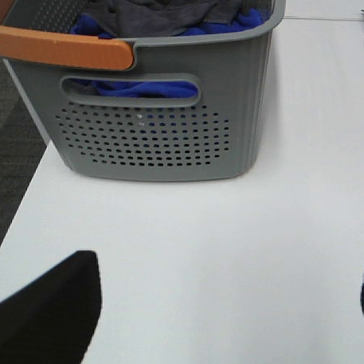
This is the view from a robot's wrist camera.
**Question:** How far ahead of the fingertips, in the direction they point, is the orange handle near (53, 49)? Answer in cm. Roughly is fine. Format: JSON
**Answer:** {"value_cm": 22}

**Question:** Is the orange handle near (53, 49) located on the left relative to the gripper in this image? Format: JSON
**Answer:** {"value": true}

